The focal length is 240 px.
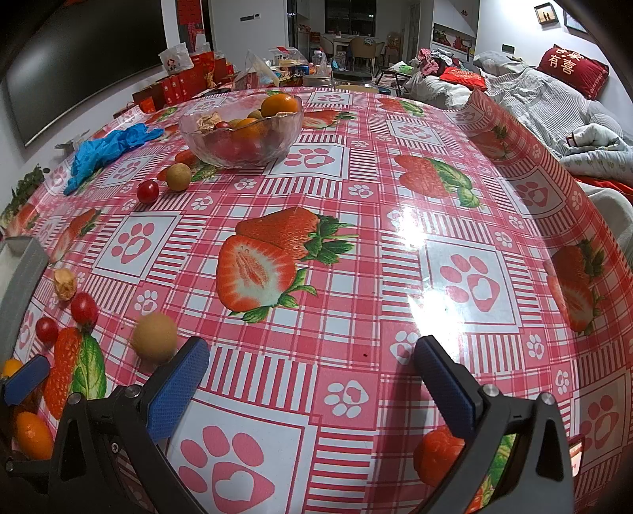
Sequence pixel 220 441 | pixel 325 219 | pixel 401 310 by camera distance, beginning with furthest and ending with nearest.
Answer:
pixel 325 219
pixel 401 310
pixel 220 441

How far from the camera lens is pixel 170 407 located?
0.069 meters

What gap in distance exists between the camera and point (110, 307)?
125 mm

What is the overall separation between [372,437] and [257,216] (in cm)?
15.4

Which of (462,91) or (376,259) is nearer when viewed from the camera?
(376,259)

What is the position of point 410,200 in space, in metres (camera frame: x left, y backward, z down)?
(-0.080, -0.179, -0.056)

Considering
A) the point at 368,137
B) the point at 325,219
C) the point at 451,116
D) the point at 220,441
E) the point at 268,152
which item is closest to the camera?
the point at 220,441

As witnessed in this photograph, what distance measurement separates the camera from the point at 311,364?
109 millimetres

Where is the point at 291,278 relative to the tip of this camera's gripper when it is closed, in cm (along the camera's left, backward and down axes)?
(1.1, -0.8, -3.2)

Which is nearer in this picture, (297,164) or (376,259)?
(376,259)

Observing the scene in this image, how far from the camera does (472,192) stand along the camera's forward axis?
0.190 metres

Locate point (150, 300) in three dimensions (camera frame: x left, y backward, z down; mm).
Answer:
(101, -129, 19)

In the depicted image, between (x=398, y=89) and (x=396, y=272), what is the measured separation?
2.255 metres

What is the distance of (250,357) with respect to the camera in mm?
111

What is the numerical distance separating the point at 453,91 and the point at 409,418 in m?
1.839

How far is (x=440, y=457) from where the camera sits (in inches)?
2.77

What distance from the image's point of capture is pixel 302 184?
0.190 metres

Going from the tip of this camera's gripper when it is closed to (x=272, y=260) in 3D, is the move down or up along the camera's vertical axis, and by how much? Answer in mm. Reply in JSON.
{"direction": "up", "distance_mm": 42}

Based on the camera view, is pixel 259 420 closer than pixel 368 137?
Yes

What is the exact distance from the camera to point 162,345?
0.329ft

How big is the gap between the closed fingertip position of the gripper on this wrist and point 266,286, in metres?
0.038

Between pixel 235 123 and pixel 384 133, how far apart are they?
179 millimetres

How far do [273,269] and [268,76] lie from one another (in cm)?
65.0

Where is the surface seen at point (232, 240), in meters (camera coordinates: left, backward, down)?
(0.052, -0.156, -0.020)

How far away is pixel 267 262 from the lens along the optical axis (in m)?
0.144

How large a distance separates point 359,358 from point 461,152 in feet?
0.962

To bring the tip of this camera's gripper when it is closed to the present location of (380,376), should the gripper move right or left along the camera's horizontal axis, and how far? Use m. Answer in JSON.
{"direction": "right", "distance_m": 0.032}
